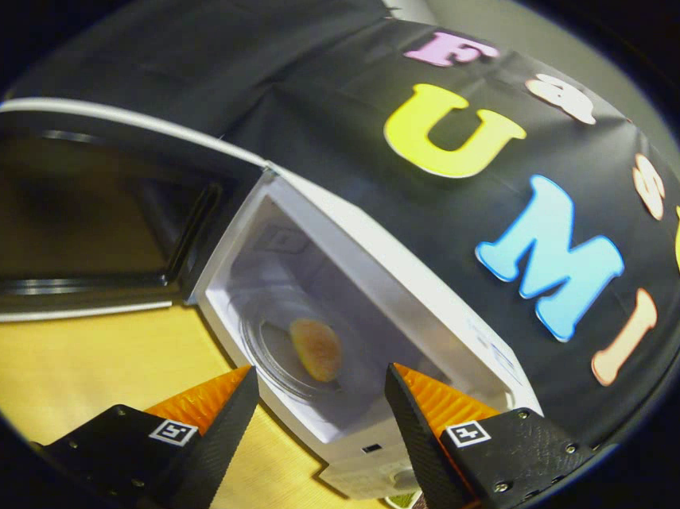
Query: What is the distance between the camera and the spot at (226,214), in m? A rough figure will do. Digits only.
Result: 0.26
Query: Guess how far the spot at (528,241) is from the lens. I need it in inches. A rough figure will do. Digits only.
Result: 19
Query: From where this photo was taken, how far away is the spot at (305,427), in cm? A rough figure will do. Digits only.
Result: 22
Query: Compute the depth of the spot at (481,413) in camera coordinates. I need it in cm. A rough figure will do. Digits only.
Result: 8
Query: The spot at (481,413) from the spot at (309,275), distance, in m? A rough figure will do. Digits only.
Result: 0.43
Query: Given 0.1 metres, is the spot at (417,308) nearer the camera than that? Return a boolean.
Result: false
